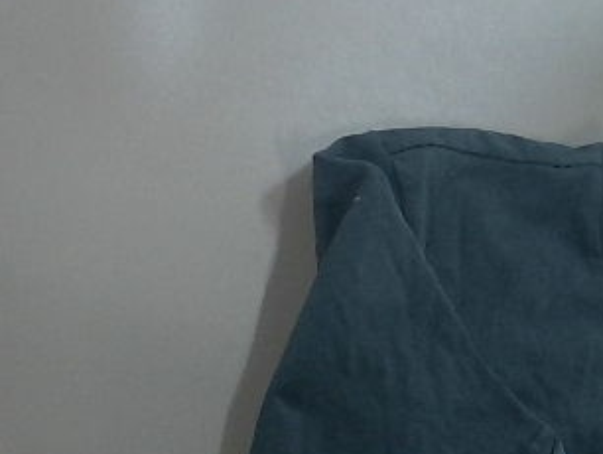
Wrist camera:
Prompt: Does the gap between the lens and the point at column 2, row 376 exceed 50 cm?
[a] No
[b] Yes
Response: [a]

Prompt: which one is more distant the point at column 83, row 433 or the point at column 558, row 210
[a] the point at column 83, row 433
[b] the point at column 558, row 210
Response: [b]

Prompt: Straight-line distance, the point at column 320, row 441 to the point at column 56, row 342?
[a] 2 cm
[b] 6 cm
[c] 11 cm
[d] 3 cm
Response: [c]

